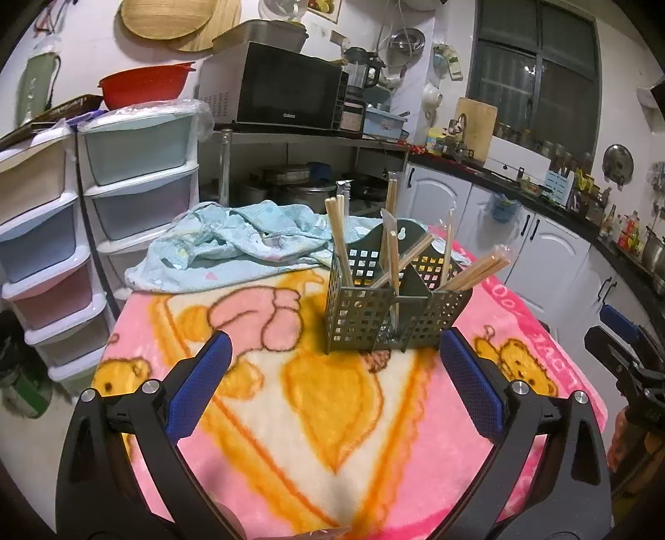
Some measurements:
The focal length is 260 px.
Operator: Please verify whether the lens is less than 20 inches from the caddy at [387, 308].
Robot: yes
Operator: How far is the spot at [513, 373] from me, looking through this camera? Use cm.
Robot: About 30.6 centimeters from the camera.
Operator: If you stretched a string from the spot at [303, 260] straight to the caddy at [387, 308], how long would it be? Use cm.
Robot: They're about 23.5 centimeters apart.
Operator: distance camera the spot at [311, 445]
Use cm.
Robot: Estimated at 20.8 centimeters.
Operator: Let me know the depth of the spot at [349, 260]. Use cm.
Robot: Looks like 33.2 centimeters.
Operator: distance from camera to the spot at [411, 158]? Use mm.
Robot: It's 1422 millimeters away.
